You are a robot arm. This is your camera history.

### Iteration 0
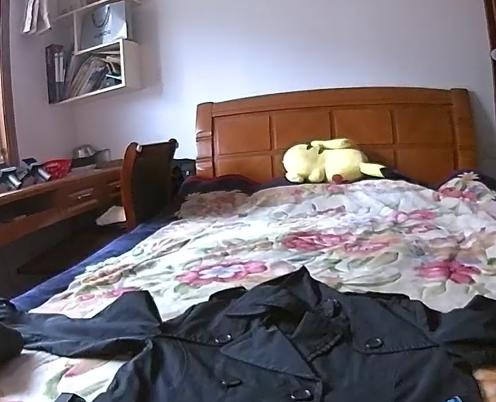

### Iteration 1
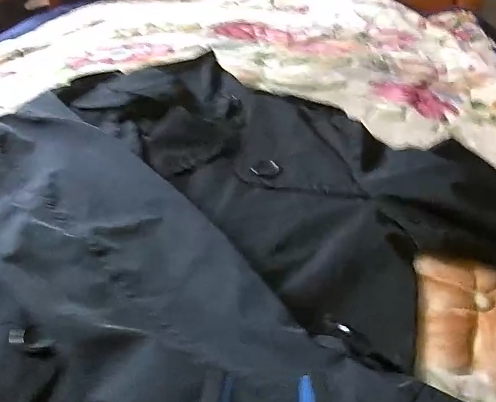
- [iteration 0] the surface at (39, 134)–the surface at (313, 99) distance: 1.5 m.
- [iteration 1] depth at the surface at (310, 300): 0.2 m.
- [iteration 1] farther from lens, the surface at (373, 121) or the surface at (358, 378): The surface at (373, 121).
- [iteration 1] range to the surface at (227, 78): 0.5 m.
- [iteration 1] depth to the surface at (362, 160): 0.4 m.
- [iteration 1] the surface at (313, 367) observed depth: 0.2 m.
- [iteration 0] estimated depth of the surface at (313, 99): 2.0 m.
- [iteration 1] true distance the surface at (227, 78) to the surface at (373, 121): 0.2 m.
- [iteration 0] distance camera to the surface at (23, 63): 2.0 m.
